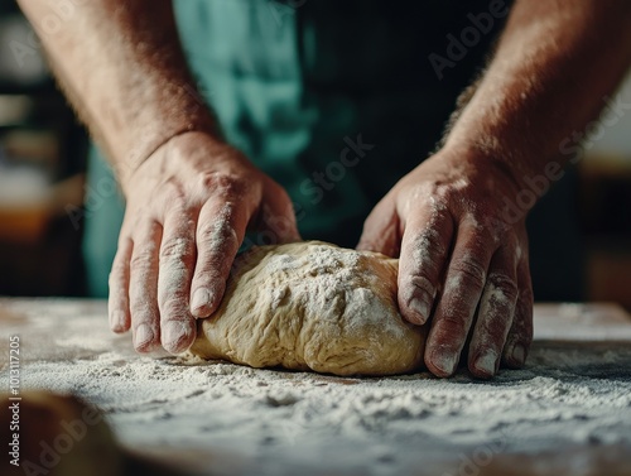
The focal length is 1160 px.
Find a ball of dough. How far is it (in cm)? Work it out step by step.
Location: (312, 312)
Endpoints: (201, 320), (425, 330)
Size in the image = sqrt((425 - 201)^2 + (330 - 320)^2) = 224 px
True size ≈ 19.0 cm
Depth = focal length * true size / size in the image = 1160 * 19.0 / 224 = 98.4 cm
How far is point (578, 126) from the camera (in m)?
1.200
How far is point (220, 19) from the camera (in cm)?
135.8
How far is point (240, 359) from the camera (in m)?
0.991
